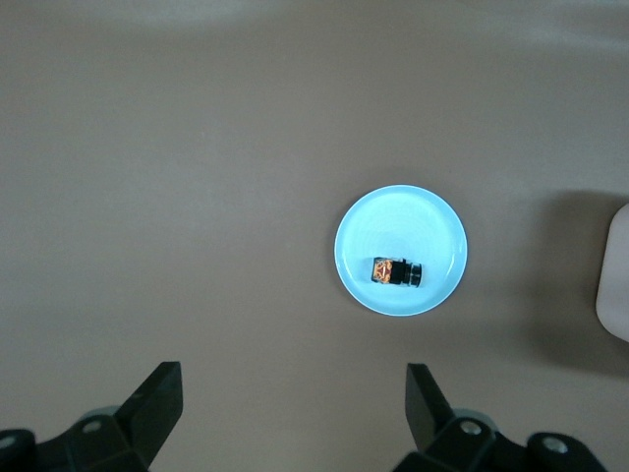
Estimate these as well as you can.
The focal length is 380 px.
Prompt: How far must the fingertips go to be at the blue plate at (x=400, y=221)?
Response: ~41.5 centimeters

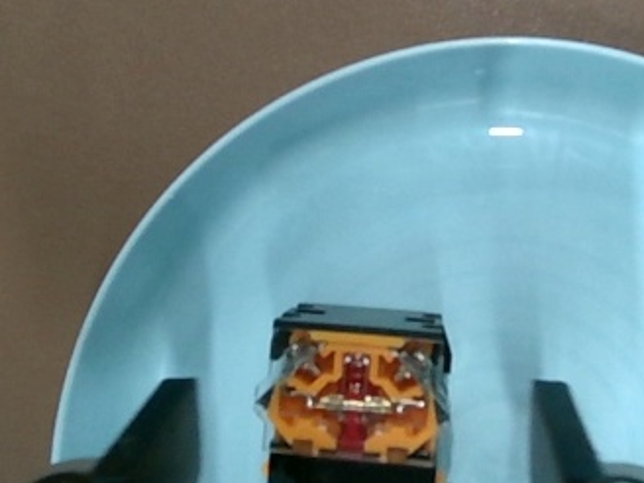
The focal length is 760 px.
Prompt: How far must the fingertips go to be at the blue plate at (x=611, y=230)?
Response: ~7.0 centimeters

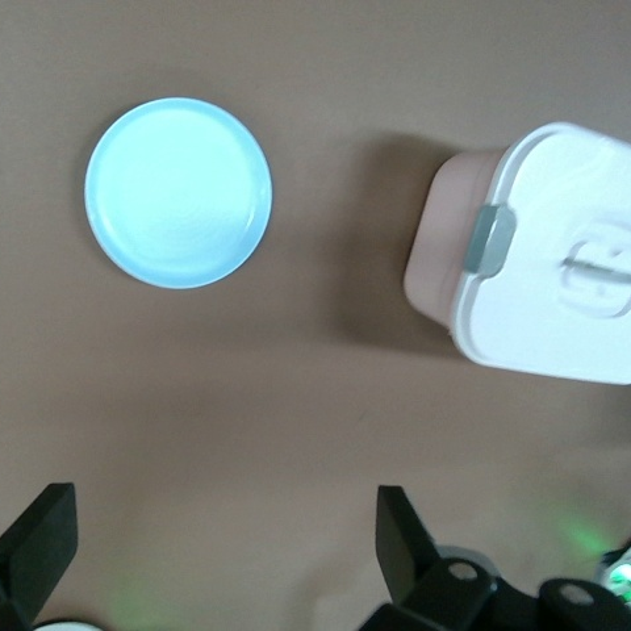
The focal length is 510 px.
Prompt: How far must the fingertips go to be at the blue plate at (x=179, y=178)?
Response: ~41.1 centimeters

